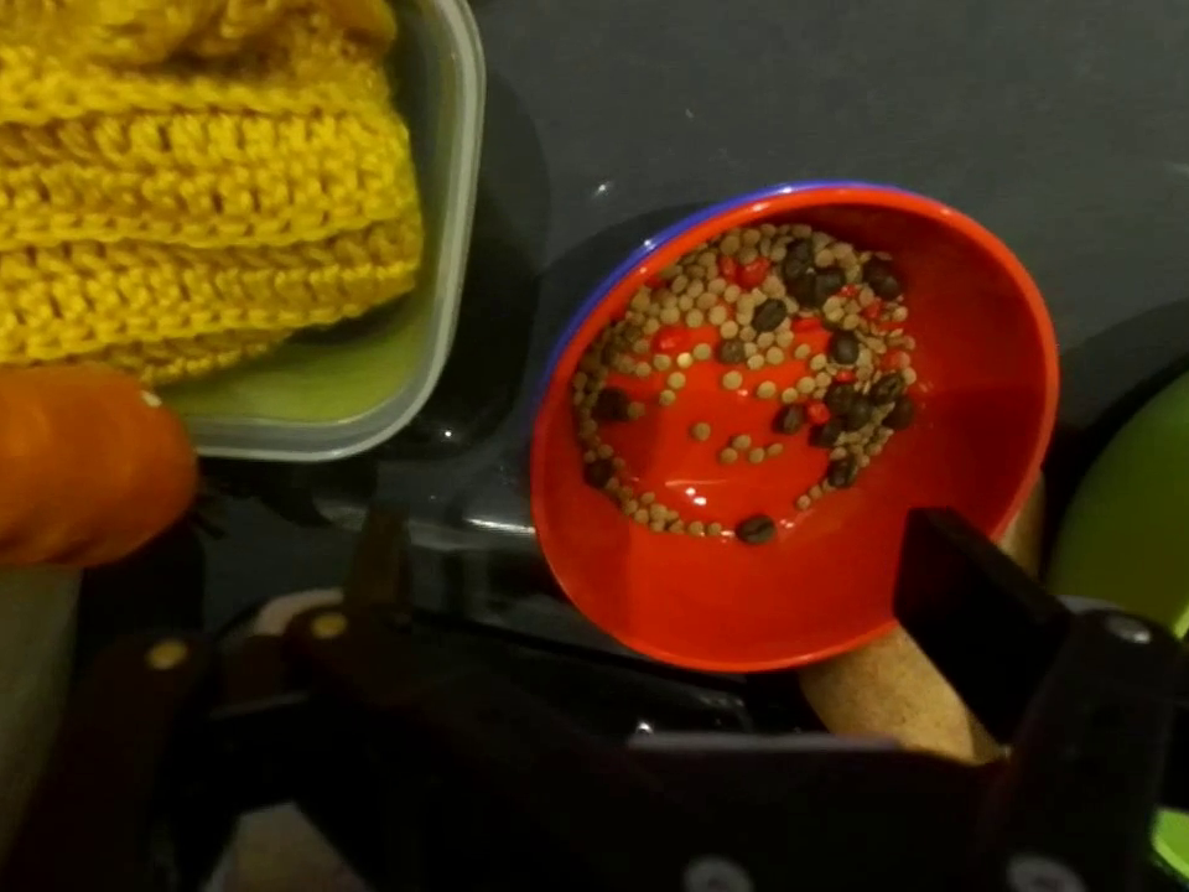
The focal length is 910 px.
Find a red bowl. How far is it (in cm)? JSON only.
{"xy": [751, 595], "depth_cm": 28.6}
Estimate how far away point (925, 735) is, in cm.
26.8
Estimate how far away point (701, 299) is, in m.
0.256
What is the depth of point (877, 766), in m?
0.094
